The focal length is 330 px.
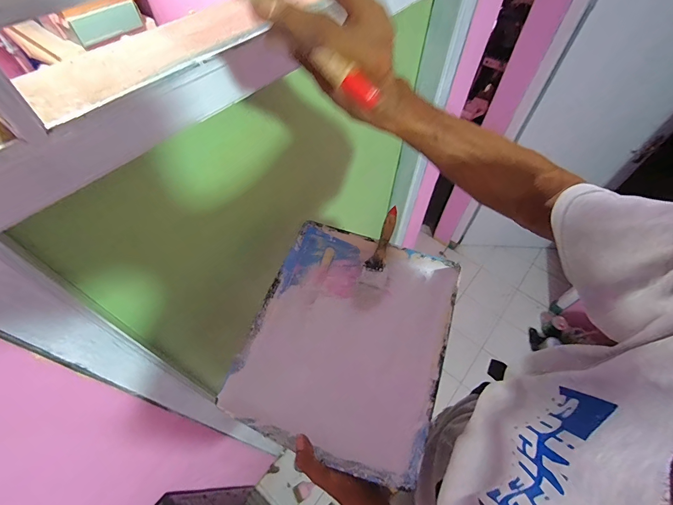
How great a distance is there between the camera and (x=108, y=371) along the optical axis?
41.9 cm

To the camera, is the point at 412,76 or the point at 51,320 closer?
the point at 51,320

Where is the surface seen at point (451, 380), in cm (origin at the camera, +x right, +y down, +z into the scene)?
(76.9, 85.9, 220.9)

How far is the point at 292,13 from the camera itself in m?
0.210

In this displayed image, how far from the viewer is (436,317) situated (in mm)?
587

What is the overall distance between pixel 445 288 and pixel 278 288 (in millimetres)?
295

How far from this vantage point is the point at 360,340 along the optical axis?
576mm

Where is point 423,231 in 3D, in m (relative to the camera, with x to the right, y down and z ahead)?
(0.758, -0.186, 2.876)

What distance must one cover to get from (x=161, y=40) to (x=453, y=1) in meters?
0.605

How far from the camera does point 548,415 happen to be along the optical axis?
0.300 metres

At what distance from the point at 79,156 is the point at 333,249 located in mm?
412

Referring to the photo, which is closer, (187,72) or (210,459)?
(187,72)

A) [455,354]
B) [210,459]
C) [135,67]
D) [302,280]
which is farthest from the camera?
[455,354]

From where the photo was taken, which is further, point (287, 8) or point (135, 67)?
point (135, 67)

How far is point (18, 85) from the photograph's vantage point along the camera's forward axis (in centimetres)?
27.3

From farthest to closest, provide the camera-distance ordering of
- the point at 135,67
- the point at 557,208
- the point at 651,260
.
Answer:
the point at 557,208, the point at 135,67, the point at 651,260

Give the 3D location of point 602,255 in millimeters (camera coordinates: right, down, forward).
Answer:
(233, 2, 289)

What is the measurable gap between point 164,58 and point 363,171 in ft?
3.023

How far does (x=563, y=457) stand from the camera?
241mm

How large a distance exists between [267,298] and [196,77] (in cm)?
34.9

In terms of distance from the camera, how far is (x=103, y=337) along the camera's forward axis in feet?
1.268

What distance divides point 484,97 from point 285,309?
2.272 metres

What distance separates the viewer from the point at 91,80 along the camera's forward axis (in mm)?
281
